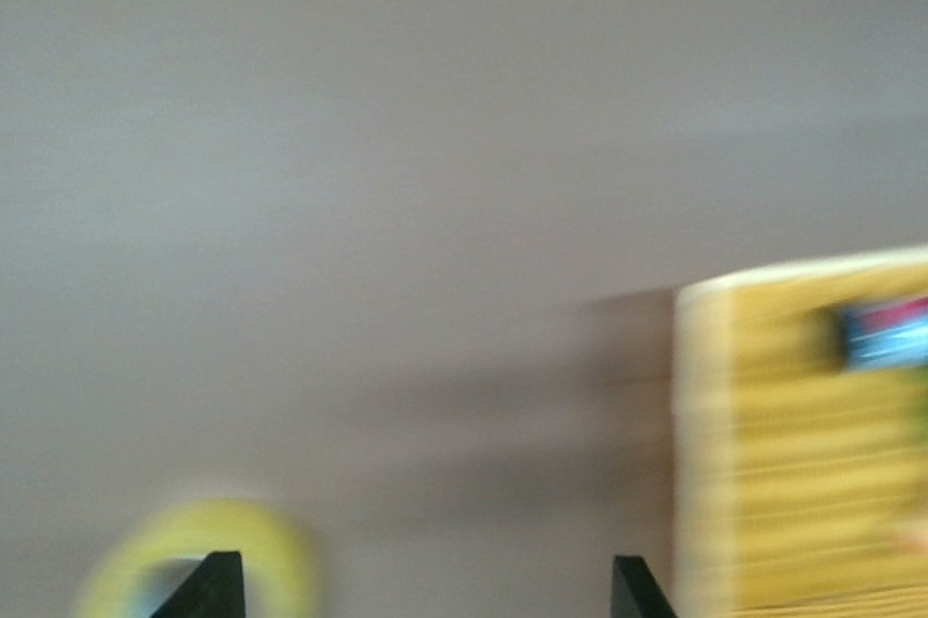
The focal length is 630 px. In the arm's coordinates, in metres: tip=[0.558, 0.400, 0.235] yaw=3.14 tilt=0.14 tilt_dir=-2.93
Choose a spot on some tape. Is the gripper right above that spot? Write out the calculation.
Tape: pixel (271, 591)
Where the gripper would land: (404, 404)
Error right in the image ≈ -0.087 m
Error up in the image ≈ -0.116 m
Image right, in the arm's axes = (cos(yaw), sin(yaw)) = (cos(3.14), sin(3.14)) = (-1.000, 0.002)
Image up, in the arm's axes = (-sin(yaw), cos(yaw)) = (-0.002, -1.000)
Move = error right × image right + error up × image up = -0.087 × (-1.000, 0.002) + (-0.116) × (-0.002, -1.000) = (0.087, 0.116) m
Target = tip + move = (0.558, 0.400) + (0.087, 0.116) = (0.645, 0.516) m
Length of the move = √(0.087² + 0.116²) = 0.145 m
Lined up (within 0.02 m)? 0.145 ≥ 0.02, so no
